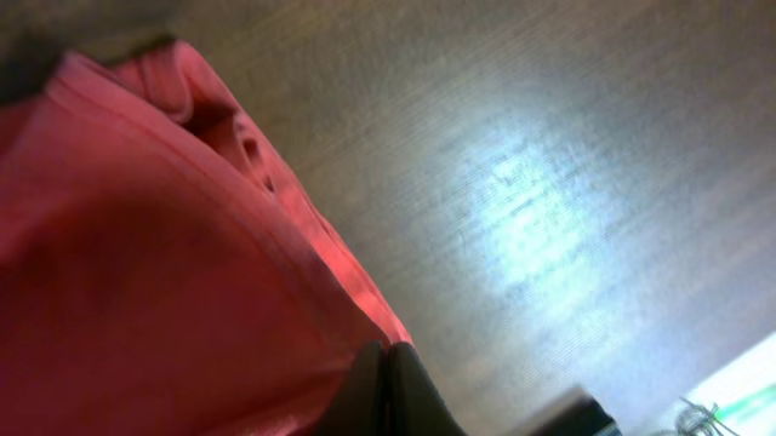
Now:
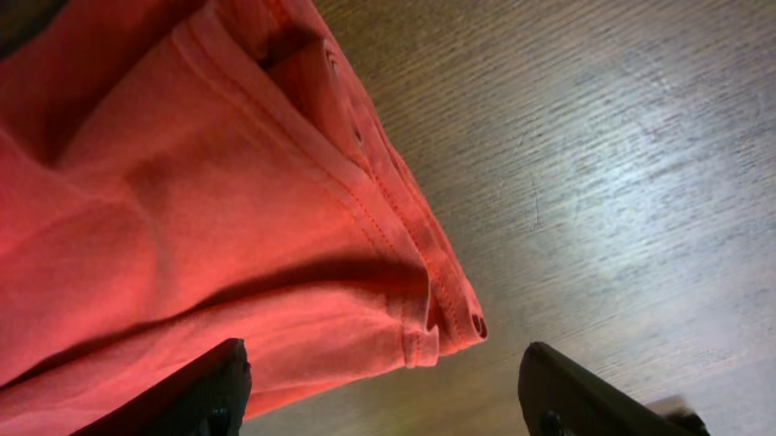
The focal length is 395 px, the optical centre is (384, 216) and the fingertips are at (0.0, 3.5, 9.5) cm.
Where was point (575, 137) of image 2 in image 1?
[448, 189]
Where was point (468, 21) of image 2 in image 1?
[351, 112]
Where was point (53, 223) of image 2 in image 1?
out of view
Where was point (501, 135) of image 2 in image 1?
[392, 194]
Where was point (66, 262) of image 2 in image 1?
out of view
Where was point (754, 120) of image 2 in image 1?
[571, 163]
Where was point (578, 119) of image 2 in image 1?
[448, 175]
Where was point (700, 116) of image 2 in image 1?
[533, 164]
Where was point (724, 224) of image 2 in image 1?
[572, 241]
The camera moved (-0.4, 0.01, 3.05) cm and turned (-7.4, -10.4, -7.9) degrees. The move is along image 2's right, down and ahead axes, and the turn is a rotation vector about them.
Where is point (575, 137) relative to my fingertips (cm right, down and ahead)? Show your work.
In image 1: (448, 189)
Lens distortion: small
With the camera's turn undone = (448, 189) rotated by (7.4, 10.4, 7.9) degrees = (533, 149)
Disparity in x = 533 − 575 = -42 px
Pixels from centre = 533 − 384 = 149 px
Depth = (focal length × move right − pixels from centre × move ahead) ÷ disparity = (395 × (-0.4) − 149 × 3.05) ÷ (-42) = (-158 − 454.45) ÷ (-42) = -612.45 ÷ (-42) = 14.6 cm
Right of the camera = (x − centre x) × depth ÷ focal length = (575 − 384) × 14.6 ÷ 395 = 7.1 cm
Down from the camera = (y − centre y) × depth ÷ focal length = (137 − 216) × 14.6 ÷ 395 = -2.9 cm
Offset = (right, down, depth) − fingertips = (7.1, -2.9, 14.6) − (0.0, 3.5, 9.5) = (7.1, -6.4, 5.1) cm
Would the fingertips close on that exact spot? no
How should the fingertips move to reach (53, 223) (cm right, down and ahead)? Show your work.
In image 1: out of view, so can't triangulate
Estimated depth ≈ 15.8 cm
Right of the camera ≈ -13.4 cm
Down from the camera ≈ 0.3 cm
Offset = (right, down, depth) − fingertips = (-13.4, 0.3, 15.8) − (0.0, 3.5, 9.5) = (-13.4, -3.2, 6.3) cm
Would the fingertips close on that exact spot? no
